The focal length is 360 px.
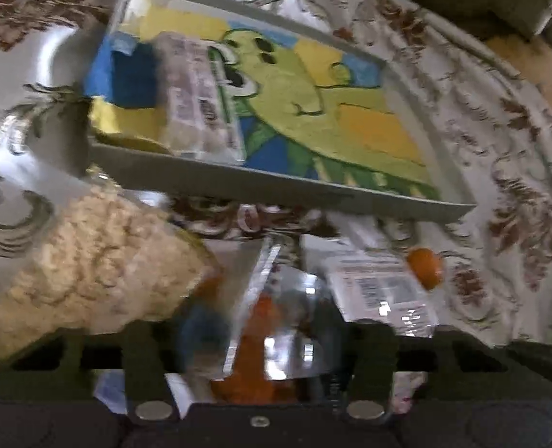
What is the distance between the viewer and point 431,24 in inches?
22.51

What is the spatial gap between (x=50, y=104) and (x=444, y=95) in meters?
0.538

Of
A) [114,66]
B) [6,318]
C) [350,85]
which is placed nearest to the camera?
[6,318]

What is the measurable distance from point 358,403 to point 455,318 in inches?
9.84

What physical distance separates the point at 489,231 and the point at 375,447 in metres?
0.405

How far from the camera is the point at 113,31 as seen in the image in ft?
0.745

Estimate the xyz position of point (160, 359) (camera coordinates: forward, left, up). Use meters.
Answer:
(0.081, 0.028, -0.033)

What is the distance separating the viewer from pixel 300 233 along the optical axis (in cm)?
25.5

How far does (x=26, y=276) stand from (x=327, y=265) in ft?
0.511

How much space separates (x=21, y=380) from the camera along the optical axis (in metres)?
0.059

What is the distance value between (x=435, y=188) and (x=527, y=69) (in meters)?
0.417

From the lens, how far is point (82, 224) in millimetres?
142

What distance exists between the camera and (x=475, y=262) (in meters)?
0.306

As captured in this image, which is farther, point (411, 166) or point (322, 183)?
point (411, 166)

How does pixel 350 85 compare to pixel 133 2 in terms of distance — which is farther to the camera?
pixel 350 85

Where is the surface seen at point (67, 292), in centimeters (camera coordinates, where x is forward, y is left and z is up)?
(12.2, 8.1, -2.7)

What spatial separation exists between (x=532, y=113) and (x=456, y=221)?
1.060ft

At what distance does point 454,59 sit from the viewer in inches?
20.95

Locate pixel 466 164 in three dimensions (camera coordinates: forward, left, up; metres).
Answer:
(0.413, -0.246, 0.075)

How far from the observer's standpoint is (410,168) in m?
0.371

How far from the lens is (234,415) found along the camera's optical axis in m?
0.060

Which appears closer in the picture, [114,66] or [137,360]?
[137,360]

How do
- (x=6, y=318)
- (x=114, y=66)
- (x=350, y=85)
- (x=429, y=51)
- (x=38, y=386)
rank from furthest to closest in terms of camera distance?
(x=429, y=51), (x=350, y=85), (x=114, y=66), (x=6, y=318), (x=38, y=386)
